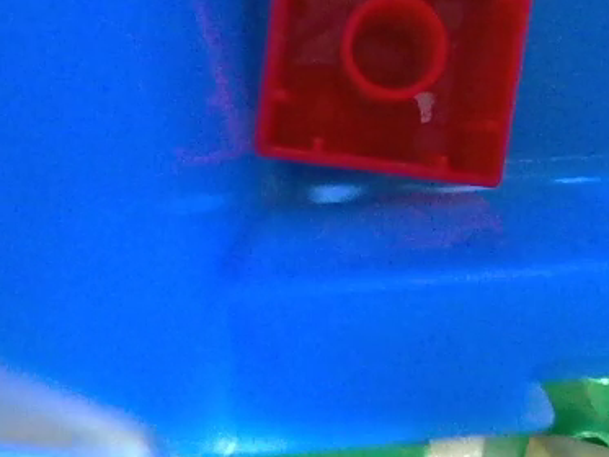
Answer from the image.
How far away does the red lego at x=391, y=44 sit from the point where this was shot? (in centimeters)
around 8.3 centimeters
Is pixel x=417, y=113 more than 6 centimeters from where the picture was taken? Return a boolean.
true
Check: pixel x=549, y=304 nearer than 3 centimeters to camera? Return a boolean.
false
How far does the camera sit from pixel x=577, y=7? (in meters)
around 0.100 meters
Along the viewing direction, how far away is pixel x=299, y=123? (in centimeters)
around 8.6 centimeters
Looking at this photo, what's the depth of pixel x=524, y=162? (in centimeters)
around 10.3 centimeters
